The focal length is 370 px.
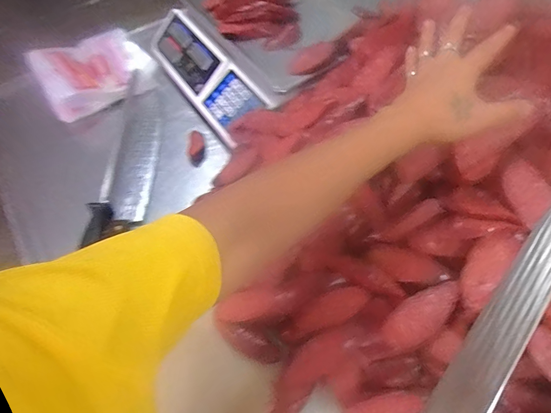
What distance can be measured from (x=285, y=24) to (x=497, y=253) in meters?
0.508

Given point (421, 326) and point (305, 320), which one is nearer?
point (421, 326)

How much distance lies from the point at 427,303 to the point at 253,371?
0.208 m

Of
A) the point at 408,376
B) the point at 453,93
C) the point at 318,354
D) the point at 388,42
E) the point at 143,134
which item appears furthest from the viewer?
the point at 143,134

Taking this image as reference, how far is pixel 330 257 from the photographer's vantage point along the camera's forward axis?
0.427m

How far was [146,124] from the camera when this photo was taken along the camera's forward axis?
25.81 inches

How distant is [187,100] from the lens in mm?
675

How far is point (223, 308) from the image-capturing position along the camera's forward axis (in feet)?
1.454

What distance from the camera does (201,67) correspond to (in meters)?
0.638

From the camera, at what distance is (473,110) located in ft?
1.117

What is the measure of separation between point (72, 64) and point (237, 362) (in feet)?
1.917

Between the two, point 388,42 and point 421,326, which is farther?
point 388,42

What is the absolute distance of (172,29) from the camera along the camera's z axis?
0.718m

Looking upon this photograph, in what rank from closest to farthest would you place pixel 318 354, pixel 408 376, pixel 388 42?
pixel 408 376 < pixel 318 354 < pixel 388 42

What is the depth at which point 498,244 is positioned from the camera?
0.366 m

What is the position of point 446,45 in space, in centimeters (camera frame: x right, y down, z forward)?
(17.4, -16.4, 37.7)

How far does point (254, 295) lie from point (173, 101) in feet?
1.414

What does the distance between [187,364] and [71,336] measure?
264 mm

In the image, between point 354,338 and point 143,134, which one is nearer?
point 354,338

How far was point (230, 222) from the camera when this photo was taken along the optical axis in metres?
0.280

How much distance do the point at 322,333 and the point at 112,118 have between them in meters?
0.527

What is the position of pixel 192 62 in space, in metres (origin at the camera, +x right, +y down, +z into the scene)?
(-0.154, -0.268, 0.686)

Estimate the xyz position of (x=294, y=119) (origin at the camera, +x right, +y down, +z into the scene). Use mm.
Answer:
(26, -122, 514)
